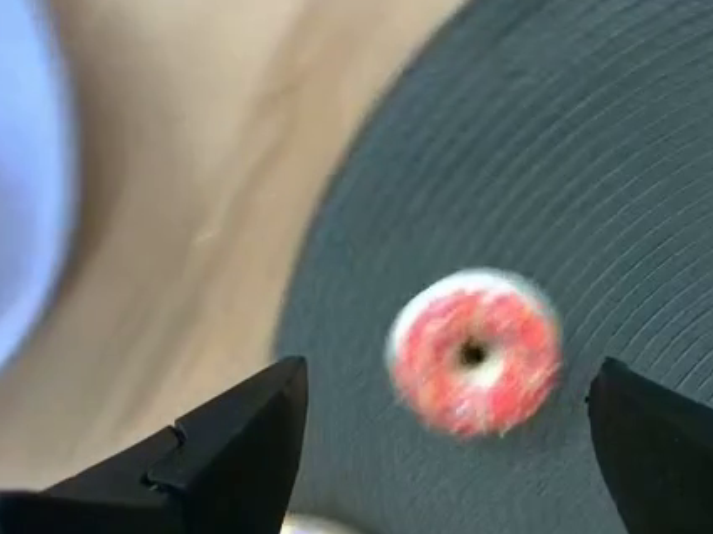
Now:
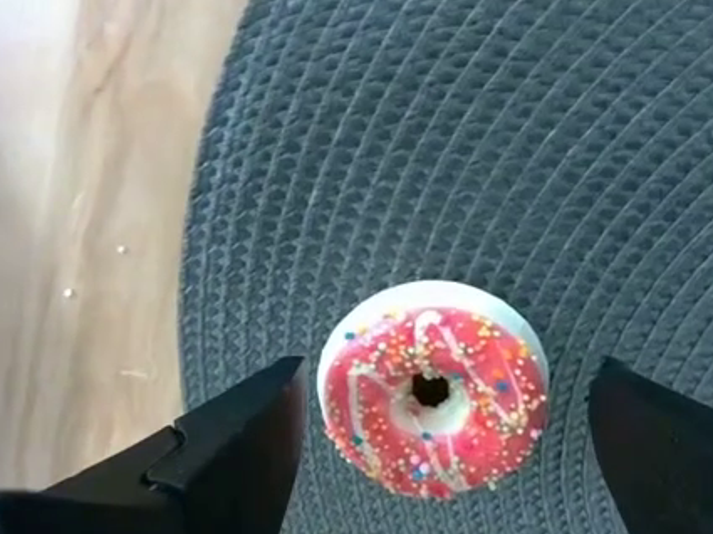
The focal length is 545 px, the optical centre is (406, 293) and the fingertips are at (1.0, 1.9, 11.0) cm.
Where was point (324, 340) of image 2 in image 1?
[405, 304]
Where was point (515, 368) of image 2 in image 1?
[541, 343]
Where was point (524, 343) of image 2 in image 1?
[550, 326]
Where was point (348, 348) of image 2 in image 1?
[425, 310]
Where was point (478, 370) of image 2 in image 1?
[514, 341]
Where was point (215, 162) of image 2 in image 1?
[348, 171]
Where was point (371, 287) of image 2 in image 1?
[445, 271]
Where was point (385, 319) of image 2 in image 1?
[455, 293]
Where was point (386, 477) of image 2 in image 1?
[431, 412]
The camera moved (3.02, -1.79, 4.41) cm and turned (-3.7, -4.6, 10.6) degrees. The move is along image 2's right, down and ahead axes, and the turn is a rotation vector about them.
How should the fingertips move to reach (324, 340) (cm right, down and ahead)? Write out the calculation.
In image 1: (405, 304)
Lens distortion: small
With the camera's turn undone = (405, 304) rotated by (3.7, 4.6, -10.6) degrees = (447, 265)
Parallax in x = 447 - 324 = 123 px
Pixels from centre = 447 - 406 = 41 px
Depth = (focal length × move right - pixels from centre × move ahead) / parallax = (545 × 3.02 - 41 × 4.41) / 123 = (1645.9 - 180.81) / 123 = 1465.09 / 123 = 11.9 cm
Right of the camera = (x - centre x) × depth / focal length = (324 - 406) × 11.9 / 545 = -1.8 cm
Down from the camera = (y - centre y) × depth / focal length = (340 - 293) × 11.9 / 545 = 1.0 cm
Offset = (right, down, depth) - fingertips = (-1.8, 1.0, 11.9) - (1.0, 1.9, 11.0) = (-2.8, -0.9, 0.9) cm
Is that point where the fingertips would close? maybe
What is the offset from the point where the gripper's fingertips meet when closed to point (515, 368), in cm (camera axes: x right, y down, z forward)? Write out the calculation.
In image 1: (541, 343)
Lens distortion: small
With the camera's turn undone = (541, 343) rotated by (3.7, 4.6, -10.6) degrees = (592, 278)
Parallax in y = 278 - 368 = -90 px
Pixels from centre = 278 - 293 = -15 px
Depth = (focal length × move down - pixels from centre × move ahead) / parallax = (545 × (-1.79) - (-15) × 4.41) / (-90) = (-975.55 - (-66.15)) / (-90) = -909.4 / (-90) = 10.1 cm
Right of the camera = (x - centre x) × depth / focal length = (515 - 406) × 10.1 / 545 = 2.0 cm
Down from the camera = (y - centre y) × depth / focal length = (368 - 293) × 10.1 / 545 = 1.4 cm
Offset = (right, down, depth) - fingertips = (2.0, 1.4, 10.1) - (1.0, 1.9, 11.0) = (1.0, -0.5, -0.9) cm
Is that point where the fingertips would close? yes
